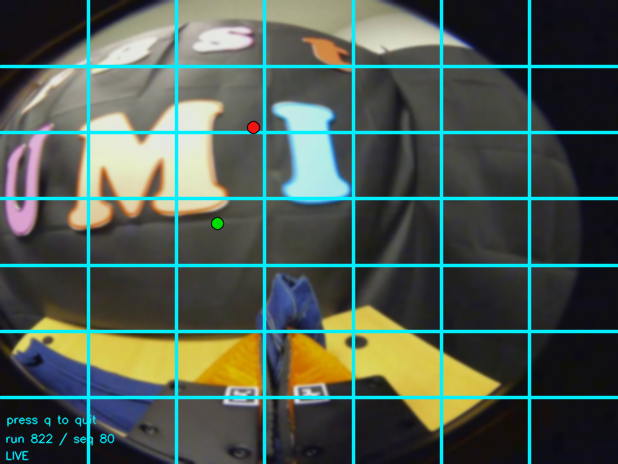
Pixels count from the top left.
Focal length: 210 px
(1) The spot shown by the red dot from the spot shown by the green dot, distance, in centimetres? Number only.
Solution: 24.0
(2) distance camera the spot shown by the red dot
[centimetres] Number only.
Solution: 37.4
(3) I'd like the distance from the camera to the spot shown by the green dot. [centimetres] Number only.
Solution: 37.0
